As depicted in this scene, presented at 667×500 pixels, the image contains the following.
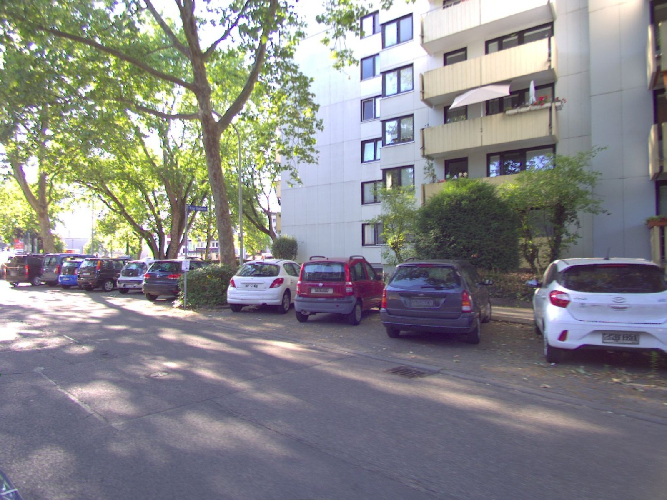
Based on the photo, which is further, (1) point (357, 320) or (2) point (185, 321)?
(2) point (185, 321)

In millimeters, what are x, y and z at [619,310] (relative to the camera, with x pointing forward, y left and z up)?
(5631, -3667, -751)

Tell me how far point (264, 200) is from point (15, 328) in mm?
39219

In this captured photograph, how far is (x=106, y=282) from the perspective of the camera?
18.5 m

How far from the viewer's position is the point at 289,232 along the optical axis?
3160 cm

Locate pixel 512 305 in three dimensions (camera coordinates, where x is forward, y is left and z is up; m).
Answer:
(12.06, -5.00, -1.51)

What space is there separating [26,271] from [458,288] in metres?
24.3

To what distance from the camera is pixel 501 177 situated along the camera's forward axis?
2087 centimetres

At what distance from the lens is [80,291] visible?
18654 millimetres

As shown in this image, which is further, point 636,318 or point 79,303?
point 79,303

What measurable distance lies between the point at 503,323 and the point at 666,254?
5391 mm

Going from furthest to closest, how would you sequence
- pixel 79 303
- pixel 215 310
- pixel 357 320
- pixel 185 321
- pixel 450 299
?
pixel 79 303 > pixel 215 310 > pixel 185 321 > pixel 357 320 > pixel 450 299

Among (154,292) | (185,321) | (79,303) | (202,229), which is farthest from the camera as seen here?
(202,229)

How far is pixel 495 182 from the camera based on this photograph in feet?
69.2

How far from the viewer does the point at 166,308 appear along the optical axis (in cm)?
1438

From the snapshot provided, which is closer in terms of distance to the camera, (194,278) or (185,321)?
(185,321)

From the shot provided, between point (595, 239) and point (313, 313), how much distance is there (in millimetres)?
11900

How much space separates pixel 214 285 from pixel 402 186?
13929mm

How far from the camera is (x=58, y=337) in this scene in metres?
8.63

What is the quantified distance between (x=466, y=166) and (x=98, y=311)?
18.4 meters

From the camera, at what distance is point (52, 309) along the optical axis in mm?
13867

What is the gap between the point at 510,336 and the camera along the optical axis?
927 cm

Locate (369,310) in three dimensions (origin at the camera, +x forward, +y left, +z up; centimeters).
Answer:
(1028, -88, -145)
